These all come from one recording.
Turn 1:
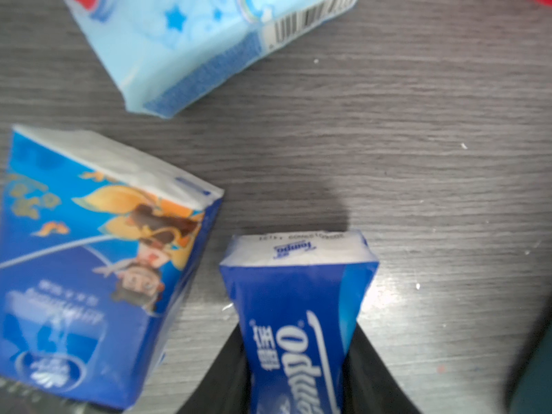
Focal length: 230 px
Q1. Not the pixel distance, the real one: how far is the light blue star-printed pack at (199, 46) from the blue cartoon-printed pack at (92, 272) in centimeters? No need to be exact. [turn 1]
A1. 6 cm

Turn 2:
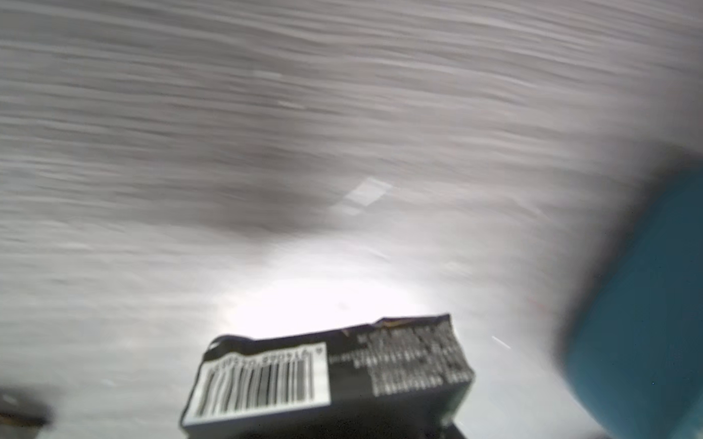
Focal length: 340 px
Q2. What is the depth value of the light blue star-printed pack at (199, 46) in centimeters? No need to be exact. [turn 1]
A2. 6 cm

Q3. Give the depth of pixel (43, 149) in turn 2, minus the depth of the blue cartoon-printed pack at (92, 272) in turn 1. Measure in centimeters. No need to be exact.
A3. 3 cm

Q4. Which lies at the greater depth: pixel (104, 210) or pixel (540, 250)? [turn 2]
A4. pixel (540, 250)

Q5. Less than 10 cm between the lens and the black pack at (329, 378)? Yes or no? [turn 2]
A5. yes

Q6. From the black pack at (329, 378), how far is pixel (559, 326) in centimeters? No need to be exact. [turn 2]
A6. 18 cm

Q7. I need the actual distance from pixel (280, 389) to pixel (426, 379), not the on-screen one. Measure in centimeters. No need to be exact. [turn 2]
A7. 3 cm

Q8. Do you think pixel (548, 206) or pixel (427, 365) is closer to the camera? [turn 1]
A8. pixel (548, 206)

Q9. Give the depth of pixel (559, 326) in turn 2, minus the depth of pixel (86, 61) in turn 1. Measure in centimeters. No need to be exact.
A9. 12 cm

